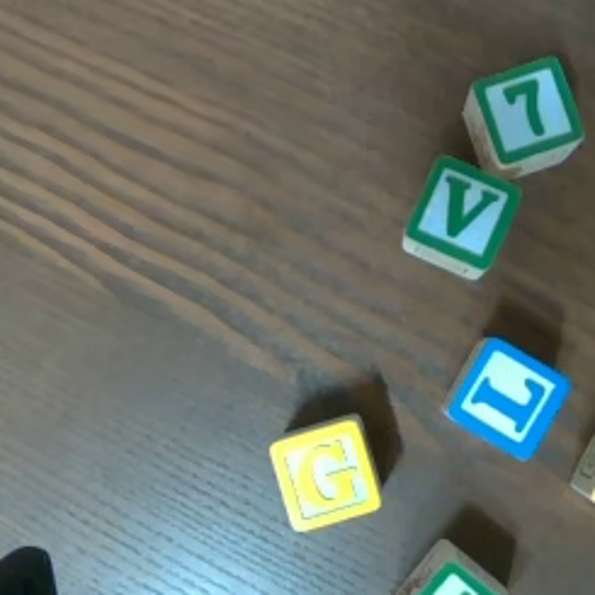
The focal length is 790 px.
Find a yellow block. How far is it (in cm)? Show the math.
Location: (324, 472)
Opposite edges: (312, 429), (339, 520)
Size in the image = √((339 - 312)² + (520 - 429)²) = 95 px
Physical size ≈ 3.0 cm
Distance = focal length · physical size / size in the image = 790 · 3.0 / 95 = 24.9 cm
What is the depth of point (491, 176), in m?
0.26
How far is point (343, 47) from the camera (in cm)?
29.4
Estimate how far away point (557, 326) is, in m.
0.28
